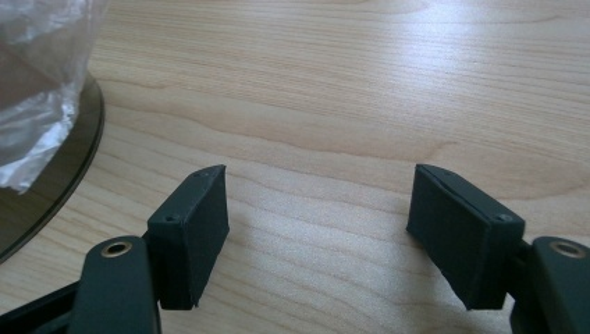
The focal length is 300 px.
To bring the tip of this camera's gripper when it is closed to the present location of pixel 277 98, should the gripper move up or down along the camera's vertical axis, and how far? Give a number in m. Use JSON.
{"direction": "up", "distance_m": 0.039}

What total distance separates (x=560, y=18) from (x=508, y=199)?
11.6cm

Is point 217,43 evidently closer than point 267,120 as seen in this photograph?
No

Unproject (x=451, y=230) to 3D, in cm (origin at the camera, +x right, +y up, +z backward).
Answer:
(3.8, -1.5, -7.2)

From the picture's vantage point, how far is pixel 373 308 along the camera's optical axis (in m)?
0.09

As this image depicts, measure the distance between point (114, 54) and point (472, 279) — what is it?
19.5 cm

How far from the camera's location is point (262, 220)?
4.38 inches

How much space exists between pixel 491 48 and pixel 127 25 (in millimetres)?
205

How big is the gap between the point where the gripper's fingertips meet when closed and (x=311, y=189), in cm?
0.5

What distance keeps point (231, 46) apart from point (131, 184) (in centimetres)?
9.0

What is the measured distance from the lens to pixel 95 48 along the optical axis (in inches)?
6.88

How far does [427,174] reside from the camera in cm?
8.2

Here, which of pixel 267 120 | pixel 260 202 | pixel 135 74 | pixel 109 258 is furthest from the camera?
pixel 135 74

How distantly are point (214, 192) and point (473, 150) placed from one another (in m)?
0.10

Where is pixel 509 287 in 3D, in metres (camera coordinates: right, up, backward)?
(0.046, -0.026, -0.064)

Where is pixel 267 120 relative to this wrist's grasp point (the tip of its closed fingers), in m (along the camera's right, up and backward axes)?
(-0.021, 0.027, -0.023)

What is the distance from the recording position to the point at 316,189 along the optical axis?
11.6 cm

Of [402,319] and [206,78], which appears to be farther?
[206,78]

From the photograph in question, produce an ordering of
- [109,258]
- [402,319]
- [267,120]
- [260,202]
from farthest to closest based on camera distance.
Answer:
[267,120] > [260,202] > [402,319] > [109,258]

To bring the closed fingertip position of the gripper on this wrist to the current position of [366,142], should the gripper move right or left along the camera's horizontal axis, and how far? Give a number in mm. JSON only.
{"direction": "right", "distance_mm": 21}

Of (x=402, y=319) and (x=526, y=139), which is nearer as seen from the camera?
(x=402, y=319)

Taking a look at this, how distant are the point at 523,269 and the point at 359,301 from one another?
0.156 ft

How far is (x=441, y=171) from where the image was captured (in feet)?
0.28

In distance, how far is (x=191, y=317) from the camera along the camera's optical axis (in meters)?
0.10

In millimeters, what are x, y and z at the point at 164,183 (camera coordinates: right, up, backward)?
(-53, -7, -123)

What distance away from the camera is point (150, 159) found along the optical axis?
0.13 m

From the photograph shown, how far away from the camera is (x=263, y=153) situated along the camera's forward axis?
0.415ft
